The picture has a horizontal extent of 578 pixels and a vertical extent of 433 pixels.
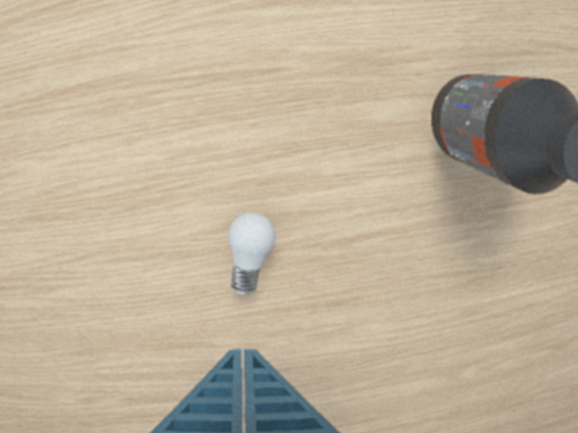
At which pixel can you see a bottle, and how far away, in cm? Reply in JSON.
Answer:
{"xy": [520, 131], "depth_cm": 19.2}

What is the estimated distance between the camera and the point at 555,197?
0.306 m

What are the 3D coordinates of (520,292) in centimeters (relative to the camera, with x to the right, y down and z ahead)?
(17.8, 5.9, 32.7)

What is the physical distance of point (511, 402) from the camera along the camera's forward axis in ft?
1.189

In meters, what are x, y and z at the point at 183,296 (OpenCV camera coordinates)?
(-0.069, 0.053, 0.300)

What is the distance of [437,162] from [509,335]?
0.527ft

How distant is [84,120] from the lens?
260 millimetres

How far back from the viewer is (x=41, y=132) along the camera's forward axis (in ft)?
0.848

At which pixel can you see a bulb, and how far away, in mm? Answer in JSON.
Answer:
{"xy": [249, 249], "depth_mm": 265}

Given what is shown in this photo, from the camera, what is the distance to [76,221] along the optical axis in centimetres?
27.8

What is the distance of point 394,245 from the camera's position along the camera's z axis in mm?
303

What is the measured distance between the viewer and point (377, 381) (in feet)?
1.105

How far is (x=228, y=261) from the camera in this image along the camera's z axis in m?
0.296
